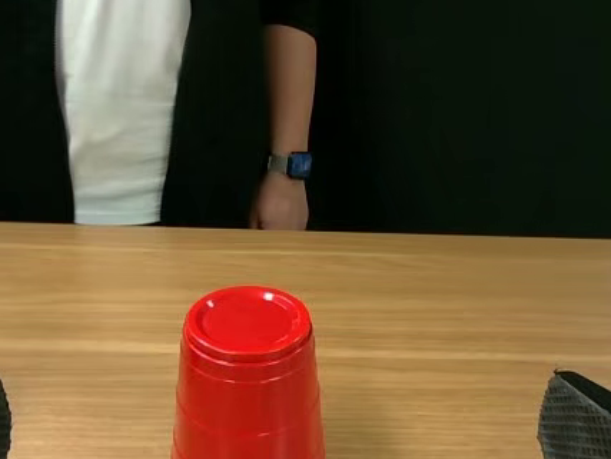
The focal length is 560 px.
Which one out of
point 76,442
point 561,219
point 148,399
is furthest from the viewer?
point 561,219

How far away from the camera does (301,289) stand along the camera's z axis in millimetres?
535

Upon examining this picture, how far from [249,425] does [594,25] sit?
782 millimetres

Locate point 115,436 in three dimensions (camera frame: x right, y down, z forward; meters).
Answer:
(-0.121, 0.132, 0.351)

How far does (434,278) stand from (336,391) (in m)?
0.208

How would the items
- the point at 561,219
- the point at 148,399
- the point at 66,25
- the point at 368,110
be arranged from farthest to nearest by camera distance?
1. the point at 561,219
2. the point at 368,110
3. the point at 66,25
4. the point at 148,399

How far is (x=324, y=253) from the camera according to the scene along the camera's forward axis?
61.2cm

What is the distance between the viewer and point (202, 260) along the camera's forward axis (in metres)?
0.579

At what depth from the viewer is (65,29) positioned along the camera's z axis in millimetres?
605

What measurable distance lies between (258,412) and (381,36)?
0.629m

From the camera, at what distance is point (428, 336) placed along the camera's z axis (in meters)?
0.474

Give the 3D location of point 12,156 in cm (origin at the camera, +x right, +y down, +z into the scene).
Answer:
(-36.2, -9.0, 65.9)

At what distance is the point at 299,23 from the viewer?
0.677 m

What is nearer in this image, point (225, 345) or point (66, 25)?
point (225, 345)

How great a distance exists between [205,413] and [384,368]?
0.665ft

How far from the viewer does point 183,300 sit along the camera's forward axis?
1.653ft

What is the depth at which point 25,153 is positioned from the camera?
65.8 centimetres

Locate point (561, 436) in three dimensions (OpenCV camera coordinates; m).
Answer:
(0.041, 0.033, 0.092)

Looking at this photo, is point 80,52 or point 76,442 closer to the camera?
point 76,442

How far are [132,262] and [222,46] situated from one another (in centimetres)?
26.9

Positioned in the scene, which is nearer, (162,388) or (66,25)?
(162,388)

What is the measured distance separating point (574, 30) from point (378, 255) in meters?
0.464

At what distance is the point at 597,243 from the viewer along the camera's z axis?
667 mm
